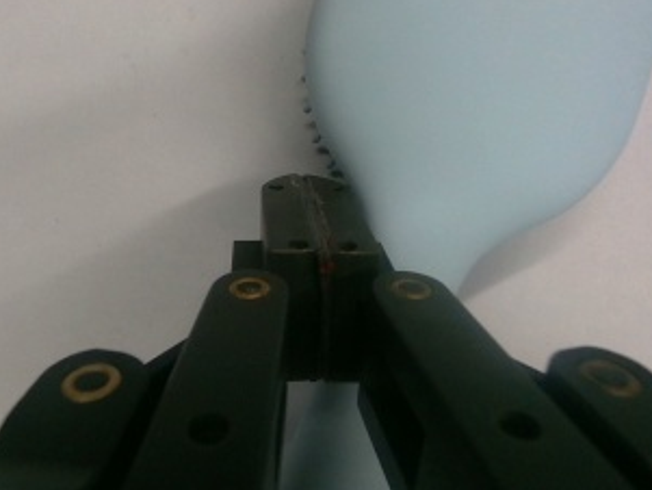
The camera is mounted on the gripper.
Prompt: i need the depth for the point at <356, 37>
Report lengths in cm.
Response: Somewhere near 8.7 centimeters.

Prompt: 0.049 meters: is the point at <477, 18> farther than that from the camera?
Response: Yes

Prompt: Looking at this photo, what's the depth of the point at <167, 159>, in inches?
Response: Approximately 4.5 inches.

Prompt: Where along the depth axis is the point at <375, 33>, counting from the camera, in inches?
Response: Around 3.4 inches.

